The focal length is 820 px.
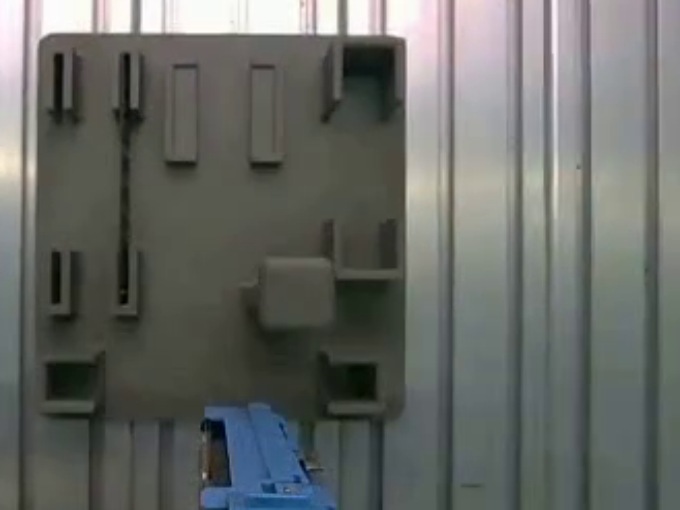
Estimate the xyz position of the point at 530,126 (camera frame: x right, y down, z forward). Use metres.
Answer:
(0.108, -0.074, 0.499)

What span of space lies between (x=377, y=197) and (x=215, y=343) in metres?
0.123

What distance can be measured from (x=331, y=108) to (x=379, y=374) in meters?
0.143

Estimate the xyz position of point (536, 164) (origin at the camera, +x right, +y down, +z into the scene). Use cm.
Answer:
(11.1, -5.2, 49.8)

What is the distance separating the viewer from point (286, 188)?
46.3 cm

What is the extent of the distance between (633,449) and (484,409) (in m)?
0.090

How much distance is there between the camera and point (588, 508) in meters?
0.489

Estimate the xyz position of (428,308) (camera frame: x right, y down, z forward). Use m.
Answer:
(0.050, 0.031, 0.482)

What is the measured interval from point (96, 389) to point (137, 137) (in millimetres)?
142

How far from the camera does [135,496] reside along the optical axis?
448mm

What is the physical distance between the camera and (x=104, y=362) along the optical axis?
1.447ft

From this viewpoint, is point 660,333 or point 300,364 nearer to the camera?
point 300,364

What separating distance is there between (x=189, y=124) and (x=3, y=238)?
0.407 ft

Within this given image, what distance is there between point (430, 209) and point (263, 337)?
121mm

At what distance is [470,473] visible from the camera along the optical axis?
1.573ft

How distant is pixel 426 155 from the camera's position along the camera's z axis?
0.488 meters

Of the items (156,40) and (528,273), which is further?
(528,273)

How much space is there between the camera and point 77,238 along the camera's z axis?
445 mm

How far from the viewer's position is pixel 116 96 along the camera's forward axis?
0.449 meters

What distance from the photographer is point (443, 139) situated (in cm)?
49.5
